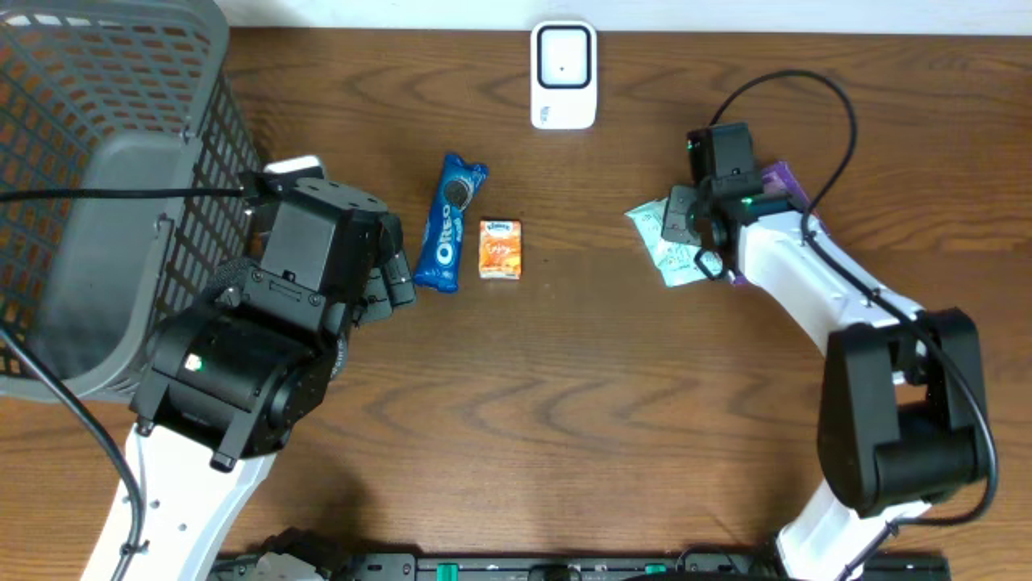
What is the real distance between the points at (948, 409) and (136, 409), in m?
0.500
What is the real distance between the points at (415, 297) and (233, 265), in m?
0.139
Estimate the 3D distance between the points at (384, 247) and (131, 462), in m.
0.249
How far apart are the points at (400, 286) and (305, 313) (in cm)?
15.9
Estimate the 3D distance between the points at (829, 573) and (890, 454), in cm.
20.8
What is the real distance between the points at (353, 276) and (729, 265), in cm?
37.4
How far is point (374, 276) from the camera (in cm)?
55.3
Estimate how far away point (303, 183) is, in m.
0.441
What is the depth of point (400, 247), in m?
0.576
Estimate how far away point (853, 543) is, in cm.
56.7
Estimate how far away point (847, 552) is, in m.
0.586
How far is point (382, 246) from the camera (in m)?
0.574
